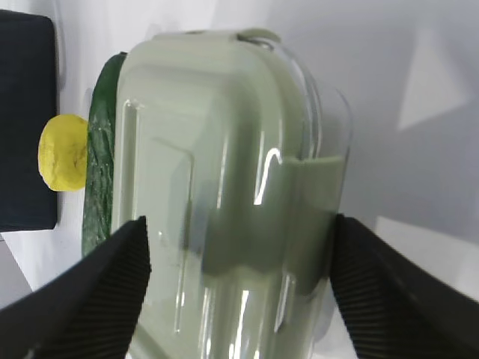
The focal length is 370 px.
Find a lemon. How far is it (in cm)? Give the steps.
Position in the image: (62, 147)
Edges: (61, 190), (63, 114)
Span in pixels = sqrt((63 - 61)**2 + (190 - 114)**2) = 76 px
Physical span ~ 6.5 cm
Distance from the camera = focal length * physical span / span in pixels = 370 * 6.5 / 76 = 31.6 cm
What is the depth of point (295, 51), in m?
0.16
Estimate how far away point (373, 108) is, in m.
0.14
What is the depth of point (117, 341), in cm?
9.5
